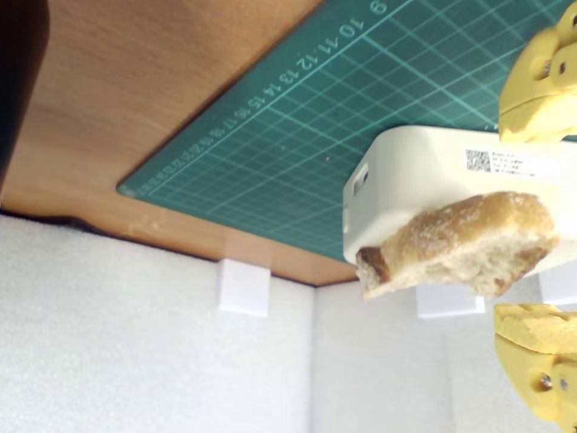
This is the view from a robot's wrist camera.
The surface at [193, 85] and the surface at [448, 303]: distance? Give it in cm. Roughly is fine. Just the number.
37
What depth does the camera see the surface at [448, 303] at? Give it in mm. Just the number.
489
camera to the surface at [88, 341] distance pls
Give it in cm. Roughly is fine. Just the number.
46
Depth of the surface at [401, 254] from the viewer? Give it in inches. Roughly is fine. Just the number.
10
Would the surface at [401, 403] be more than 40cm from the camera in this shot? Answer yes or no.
yes
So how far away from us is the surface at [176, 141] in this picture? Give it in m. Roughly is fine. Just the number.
0.30
